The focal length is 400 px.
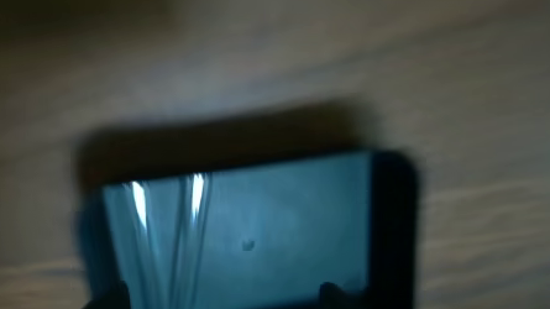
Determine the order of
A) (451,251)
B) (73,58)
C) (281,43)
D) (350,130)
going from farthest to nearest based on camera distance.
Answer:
(451,251), (350,130), (281,43), (73,58)

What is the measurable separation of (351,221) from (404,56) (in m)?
0.109

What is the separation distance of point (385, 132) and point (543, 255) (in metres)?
0.172

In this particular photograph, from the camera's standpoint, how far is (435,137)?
27.7 centimetres

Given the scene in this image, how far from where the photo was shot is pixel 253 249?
10.13 inches

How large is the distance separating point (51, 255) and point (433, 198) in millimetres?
251

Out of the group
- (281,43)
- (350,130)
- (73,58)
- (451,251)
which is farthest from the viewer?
(451,251)

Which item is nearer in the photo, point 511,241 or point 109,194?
point 109,194

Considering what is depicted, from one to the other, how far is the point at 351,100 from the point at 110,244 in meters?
0.168

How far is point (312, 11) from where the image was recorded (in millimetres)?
233

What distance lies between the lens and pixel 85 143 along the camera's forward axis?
21.4cm

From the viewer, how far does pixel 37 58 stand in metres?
0.197

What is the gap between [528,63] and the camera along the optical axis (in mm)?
282

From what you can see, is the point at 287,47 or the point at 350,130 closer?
the point at 287,47

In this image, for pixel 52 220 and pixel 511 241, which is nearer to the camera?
pixel 52 220

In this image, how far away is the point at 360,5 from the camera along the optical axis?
0.789 feet

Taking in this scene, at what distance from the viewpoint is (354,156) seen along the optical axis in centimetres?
26.0

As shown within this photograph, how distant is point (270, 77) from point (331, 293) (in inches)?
6.51

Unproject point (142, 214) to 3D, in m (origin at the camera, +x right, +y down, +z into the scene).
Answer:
(-0.079, 0.036, 0.230)

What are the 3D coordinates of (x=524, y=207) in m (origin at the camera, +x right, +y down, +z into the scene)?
(0.177, 0.038, 0.313)

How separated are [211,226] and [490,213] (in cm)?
20.0

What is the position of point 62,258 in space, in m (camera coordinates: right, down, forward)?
(-0.129, 0.063, 0.227)

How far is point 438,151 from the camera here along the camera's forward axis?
28.0 cm
